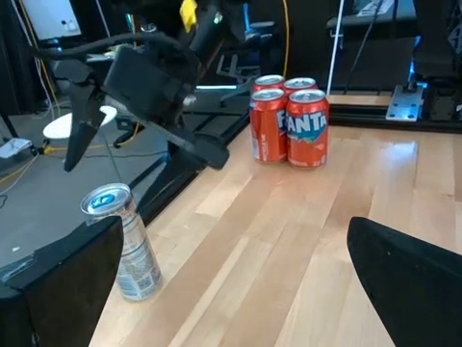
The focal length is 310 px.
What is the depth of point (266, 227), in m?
0.433
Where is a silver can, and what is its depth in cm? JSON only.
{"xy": [110, 200], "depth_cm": 31.4}
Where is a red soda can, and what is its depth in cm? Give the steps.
Location: (269, 81)
Opposite edges: (254, 84), (284, 80)
Apparent span = sqrt((284 - 254)^2 + (84 - 80)^2) = 30 px
Actual span: about 5.5 cm
Depth = focal length * actual span / apparent span = 310 * 5.5 / 30 = 56.8 cm
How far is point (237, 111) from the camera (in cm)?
344.6
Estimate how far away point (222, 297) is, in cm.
35.0
